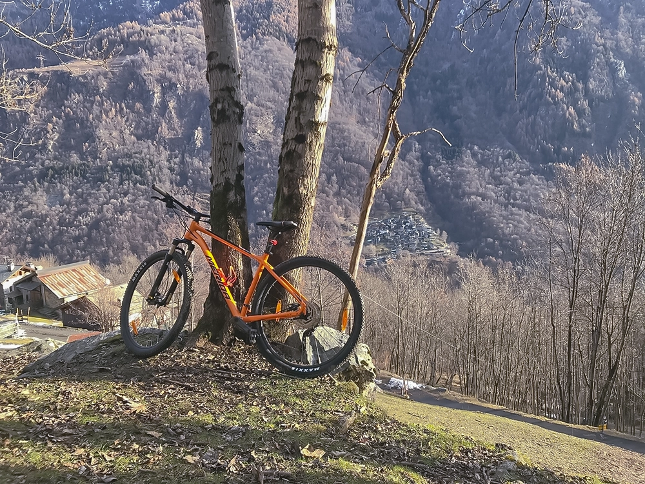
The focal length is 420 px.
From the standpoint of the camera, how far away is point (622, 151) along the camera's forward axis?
19.9 meters

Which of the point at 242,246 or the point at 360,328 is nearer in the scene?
the point at 360,328

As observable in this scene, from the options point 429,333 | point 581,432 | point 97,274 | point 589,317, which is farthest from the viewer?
point 97,274

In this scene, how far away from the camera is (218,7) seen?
4.16m

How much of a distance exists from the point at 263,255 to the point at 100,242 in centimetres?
7498

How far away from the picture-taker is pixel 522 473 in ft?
9.72

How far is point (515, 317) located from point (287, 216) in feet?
82.8

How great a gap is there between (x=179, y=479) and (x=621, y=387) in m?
23.5

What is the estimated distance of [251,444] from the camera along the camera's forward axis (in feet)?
8.25

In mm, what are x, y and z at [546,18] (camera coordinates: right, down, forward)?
(2422, -2415, 4539)

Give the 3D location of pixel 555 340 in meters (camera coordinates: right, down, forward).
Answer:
(11.29, 4.78, 20.41)

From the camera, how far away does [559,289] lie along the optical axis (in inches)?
825

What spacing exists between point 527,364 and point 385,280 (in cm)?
1387

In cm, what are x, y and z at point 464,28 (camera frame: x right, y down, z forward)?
(188, -283, 556)

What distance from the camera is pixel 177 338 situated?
4.14 m

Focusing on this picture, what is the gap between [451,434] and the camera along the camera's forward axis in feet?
10.8

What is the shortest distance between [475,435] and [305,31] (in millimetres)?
4918

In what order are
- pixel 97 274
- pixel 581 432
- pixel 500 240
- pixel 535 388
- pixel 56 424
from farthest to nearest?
1. pixel 500 240
2. pixel 97 274
3. pixel 535 388
4. pixel 581 432
5. pixel 56 424

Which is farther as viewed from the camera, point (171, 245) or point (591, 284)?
point (591, 284)

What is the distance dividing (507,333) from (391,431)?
81.9ft

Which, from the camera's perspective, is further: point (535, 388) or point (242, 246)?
point (535, 388)

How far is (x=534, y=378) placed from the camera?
23969 mm

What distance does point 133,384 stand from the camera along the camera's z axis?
321cm
